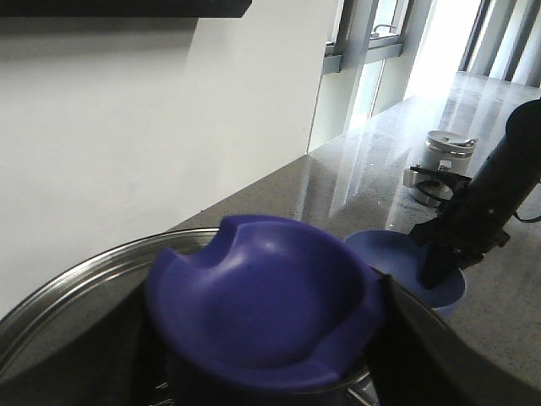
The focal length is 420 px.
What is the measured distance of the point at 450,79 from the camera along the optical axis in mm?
1938

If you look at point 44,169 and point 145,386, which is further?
point 44,169

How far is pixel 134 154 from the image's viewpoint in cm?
49.4

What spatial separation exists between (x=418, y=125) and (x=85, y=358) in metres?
1.25

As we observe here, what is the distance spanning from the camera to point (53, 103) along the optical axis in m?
0.39

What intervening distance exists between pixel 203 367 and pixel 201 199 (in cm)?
57.0

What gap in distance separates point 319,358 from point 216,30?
51.4 cm

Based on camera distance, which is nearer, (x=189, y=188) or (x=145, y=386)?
(x=145, y=386)

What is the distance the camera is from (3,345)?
20.4cm

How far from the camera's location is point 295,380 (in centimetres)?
8.2

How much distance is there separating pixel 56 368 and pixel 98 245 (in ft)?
1.54

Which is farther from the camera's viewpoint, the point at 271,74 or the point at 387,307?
the point at 271,74

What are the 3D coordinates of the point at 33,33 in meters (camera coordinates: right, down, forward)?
(-0.197, -0.126, 0.349)

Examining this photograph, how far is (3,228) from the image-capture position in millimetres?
394

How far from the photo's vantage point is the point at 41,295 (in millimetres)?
223

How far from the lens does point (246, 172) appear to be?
73.2cm

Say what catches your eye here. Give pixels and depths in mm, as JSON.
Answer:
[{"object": "blurred blue knob", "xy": [266, 305], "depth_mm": 105}]

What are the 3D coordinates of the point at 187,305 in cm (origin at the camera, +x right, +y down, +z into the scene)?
(-2.0, 2.8, 9.8)
